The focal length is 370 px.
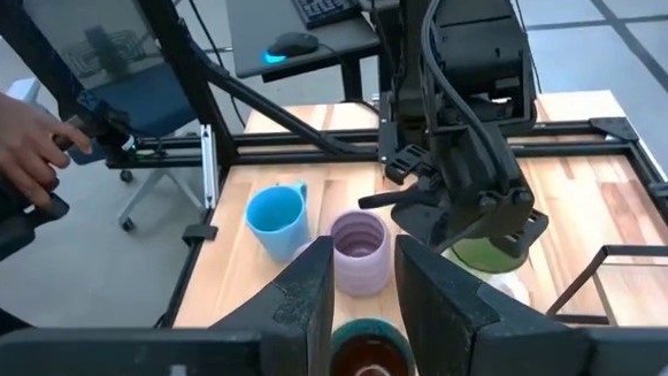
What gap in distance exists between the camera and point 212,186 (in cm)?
68.8

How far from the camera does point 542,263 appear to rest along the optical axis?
0.536 m

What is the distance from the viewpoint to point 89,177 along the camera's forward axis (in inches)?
81.01

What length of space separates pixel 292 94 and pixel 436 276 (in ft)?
7.100

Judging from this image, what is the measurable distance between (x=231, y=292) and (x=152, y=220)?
1415 millimetres

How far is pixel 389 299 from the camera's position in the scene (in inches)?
20.90

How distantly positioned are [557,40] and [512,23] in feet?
8.599

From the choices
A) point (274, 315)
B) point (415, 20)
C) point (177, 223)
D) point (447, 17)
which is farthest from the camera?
point (177, 223)

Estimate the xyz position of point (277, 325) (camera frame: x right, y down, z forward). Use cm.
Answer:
(-0.9, 2.2, 5.8)

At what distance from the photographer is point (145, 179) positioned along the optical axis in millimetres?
1984

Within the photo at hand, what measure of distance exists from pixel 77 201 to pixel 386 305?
2.008 meters

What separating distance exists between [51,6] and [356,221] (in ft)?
5.350

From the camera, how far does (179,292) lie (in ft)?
1.904

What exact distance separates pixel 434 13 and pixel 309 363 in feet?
0.934

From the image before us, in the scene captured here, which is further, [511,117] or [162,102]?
[162,102]

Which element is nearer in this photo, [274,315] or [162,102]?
[274,315]

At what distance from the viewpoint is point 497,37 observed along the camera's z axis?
272 millimetres

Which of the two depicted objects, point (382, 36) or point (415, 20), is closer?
point (415, 20)

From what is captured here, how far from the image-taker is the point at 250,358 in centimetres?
3.5

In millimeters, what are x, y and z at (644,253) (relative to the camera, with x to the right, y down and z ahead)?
(287, 61, 343)

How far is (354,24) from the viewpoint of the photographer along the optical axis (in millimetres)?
961

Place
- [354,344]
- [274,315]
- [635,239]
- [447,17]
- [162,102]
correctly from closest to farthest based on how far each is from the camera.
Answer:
1. [274,315]
2. [447,17]
3. [354,344]
4. [635,239]
5. [162,102]

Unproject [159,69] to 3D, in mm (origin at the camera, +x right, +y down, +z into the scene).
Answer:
(-805, -546, 1701)
